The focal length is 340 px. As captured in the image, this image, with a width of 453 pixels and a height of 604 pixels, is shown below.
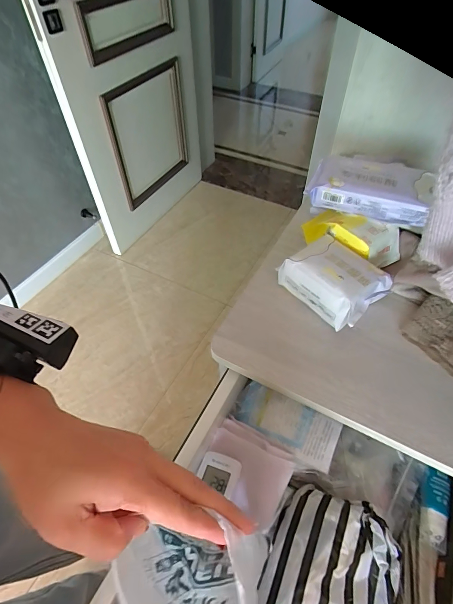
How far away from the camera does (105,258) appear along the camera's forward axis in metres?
1.689

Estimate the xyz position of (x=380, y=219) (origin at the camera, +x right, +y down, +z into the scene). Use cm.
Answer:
(21.9, -11.7, 47.9)

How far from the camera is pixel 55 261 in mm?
1537

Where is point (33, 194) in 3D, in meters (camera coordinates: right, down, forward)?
(-0.821, -0.459, 1.434)

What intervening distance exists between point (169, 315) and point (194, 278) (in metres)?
0.250

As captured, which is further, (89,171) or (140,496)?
(89,171)

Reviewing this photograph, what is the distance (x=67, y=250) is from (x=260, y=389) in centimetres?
141.6

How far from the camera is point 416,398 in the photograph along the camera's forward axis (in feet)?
1.285

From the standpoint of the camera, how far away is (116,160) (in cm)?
144.1

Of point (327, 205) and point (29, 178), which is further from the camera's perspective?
point (29, 178)

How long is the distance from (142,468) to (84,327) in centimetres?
131.7

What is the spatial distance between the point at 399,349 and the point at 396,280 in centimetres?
10.0

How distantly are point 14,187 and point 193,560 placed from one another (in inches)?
58.65

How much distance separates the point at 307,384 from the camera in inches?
15.98

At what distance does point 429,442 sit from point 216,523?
0.270m

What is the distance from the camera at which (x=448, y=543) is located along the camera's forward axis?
396mm

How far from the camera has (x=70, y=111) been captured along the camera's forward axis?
1.252 meters

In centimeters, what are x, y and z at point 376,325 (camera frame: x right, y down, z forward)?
(20.2, 3.1, 45.3)

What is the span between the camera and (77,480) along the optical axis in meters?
0.190

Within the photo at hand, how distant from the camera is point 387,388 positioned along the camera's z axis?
39.9 cm

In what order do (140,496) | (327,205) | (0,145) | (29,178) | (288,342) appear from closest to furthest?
1. (140,496)
2. (288,342)
3. (327,205)
4. (0,145)
5. (29,178)

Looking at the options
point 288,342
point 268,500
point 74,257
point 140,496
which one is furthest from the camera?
point 74,257

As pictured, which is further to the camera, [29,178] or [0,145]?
[29,178]
